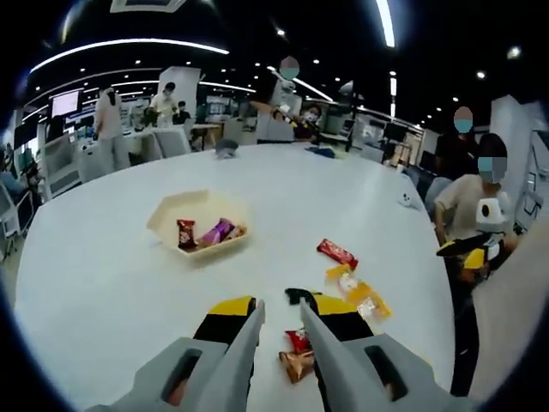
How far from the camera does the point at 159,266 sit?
9.34 inches

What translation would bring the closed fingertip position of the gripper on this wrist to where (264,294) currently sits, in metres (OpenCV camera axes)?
(-0.017, 0.066, 0.113)

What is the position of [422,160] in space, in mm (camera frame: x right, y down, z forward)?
(2836, -1019, 2652)

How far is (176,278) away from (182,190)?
0.318 metres

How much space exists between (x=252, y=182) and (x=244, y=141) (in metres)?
4.639

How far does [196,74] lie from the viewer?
3.933 m

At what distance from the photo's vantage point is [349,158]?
143.7 cm

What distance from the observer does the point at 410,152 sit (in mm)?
4260

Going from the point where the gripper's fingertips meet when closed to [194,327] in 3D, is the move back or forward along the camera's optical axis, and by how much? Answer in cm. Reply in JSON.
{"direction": "forward", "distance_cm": 4.6}

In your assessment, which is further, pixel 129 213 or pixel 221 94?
pixel 221 94

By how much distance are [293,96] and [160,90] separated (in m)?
5.159

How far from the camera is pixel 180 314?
0.180m

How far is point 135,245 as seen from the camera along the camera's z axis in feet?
0.852

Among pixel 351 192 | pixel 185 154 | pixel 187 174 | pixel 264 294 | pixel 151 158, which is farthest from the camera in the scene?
pixel 151 158

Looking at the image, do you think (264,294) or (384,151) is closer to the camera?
(264,294)

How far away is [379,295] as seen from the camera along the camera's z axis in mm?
248

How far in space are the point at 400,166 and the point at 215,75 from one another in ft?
18.587

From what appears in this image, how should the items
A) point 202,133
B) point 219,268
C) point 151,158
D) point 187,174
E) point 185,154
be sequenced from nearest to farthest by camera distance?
point 219,268
point 187,174
point 185,154
point 151,158
point 202,133

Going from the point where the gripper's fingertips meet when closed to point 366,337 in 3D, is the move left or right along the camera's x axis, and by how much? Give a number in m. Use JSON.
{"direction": "right", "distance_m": 0.039}

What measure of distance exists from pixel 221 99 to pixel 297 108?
4501 mm

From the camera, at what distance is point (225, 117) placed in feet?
14.677

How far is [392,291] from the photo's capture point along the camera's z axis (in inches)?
10.08

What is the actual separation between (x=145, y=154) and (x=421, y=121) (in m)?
6.855

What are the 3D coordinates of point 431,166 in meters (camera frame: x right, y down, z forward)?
(2.963, -0.866, 2.508)

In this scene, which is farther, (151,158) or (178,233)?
(151,158)

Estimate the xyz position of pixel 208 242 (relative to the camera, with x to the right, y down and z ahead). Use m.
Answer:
(-0.116, 0.051, 0.284)

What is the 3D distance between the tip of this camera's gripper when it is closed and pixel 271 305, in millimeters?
125
